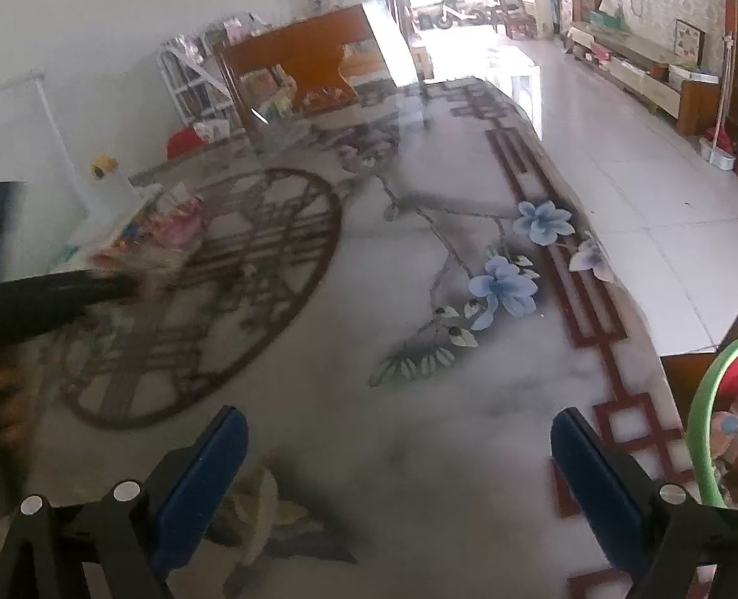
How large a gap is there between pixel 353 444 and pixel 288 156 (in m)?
0.475

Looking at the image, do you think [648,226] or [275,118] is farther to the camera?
[648,226]

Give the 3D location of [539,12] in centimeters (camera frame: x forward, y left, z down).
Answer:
(343.0, -199.1, -353.1)

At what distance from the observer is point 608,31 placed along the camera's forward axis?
2.250m

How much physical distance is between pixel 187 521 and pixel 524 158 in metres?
0.448

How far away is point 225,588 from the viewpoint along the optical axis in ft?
0.592

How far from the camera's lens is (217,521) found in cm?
21.5

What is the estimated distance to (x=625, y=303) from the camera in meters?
0.239

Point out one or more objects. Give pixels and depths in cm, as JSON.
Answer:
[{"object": "wooden bench", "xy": [304, 57], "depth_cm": 68.6}]

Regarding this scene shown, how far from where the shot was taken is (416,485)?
0.203 meters

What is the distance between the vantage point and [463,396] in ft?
0.765

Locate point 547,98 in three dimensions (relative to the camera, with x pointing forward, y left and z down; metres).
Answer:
(2.254, -1.224, -1.431)

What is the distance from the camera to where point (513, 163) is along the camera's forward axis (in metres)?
0.398

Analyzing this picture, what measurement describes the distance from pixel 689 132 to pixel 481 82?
2.082 metres

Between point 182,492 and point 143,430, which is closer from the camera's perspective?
point 182,492

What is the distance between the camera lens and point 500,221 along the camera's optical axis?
0.334m

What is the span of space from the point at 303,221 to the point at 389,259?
0.131 m

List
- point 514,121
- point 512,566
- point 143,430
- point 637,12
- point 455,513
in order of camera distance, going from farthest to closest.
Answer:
point 637,12 > point 514,121 > point 143,430 > point 455,513 > point 512,566
